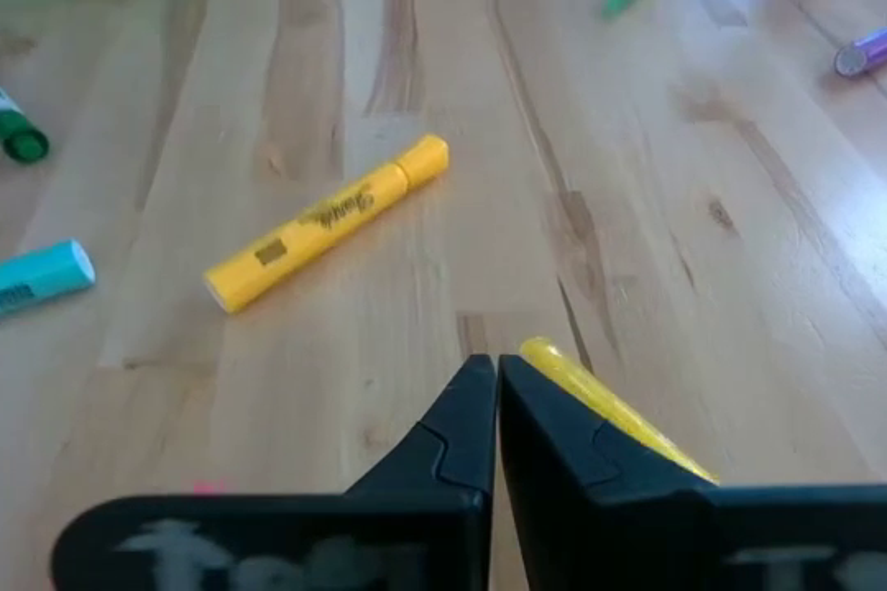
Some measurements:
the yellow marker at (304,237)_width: 0.7 inches
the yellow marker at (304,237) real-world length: 4.7 inches
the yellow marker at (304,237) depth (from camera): 8.3 inches
